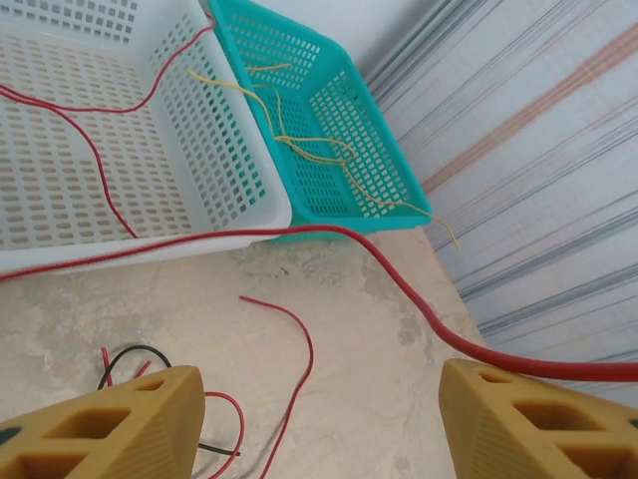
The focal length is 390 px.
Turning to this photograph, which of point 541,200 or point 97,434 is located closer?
point 97,434

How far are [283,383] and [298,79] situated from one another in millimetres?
489

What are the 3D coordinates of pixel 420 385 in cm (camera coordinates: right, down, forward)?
(14.1, 19.9, 51.8)

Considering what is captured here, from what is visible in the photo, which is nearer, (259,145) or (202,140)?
(259,145)

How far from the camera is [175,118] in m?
0.443

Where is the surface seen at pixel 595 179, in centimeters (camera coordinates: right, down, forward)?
(44.3, -9.1, 60.7)

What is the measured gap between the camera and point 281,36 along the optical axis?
22.69 inches

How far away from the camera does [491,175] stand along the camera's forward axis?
710 millimetres

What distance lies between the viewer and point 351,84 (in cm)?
63.2

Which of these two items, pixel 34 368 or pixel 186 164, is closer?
pixel 34 368

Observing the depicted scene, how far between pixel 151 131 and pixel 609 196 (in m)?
0.665

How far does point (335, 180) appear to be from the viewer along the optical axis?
62.2cm

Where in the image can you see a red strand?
(81, 131)

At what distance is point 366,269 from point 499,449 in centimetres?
50.4

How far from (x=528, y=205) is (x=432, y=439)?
0.429 metres

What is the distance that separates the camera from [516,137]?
26.61 inches

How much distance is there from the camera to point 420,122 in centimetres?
79.3

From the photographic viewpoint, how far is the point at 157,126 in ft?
1.459
